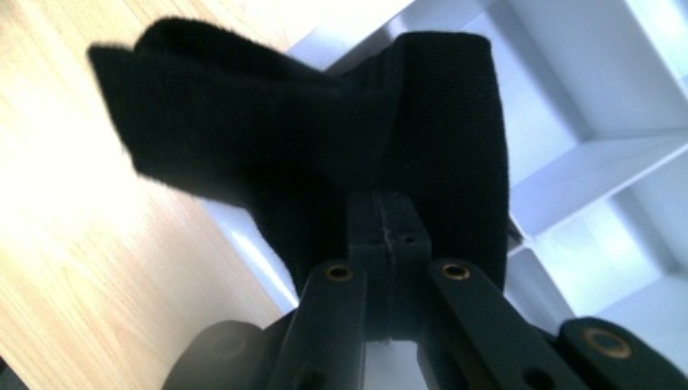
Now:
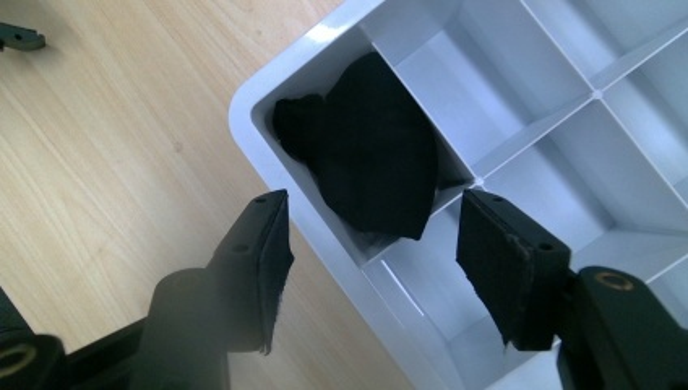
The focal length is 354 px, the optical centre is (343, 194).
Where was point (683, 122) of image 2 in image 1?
out of view
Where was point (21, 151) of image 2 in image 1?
out of view
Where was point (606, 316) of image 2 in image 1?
on the gripper
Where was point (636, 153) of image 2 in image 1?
out of view
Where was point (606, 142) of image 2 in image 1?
out of view
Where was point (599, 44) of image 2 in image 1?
out of view
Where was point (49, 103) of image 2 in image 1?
out of view
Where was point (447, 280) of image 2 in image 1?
hidden
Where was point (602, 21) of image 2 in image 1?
out of view
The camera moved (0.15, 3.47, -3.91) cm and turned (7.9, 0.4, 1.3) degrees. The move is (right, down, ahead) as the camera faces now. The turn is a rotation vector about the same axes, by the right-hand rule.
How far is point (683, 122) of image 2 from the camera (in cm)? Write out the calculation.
Same point in image 1: out of view, so can't triangulate
Depth by eye ≈ 19.1 cm
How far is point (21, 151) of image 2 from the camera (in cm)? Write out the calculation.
Same point in image 1: out of view, so can't triangulate
Depth by eye ≈ 22.4 cm
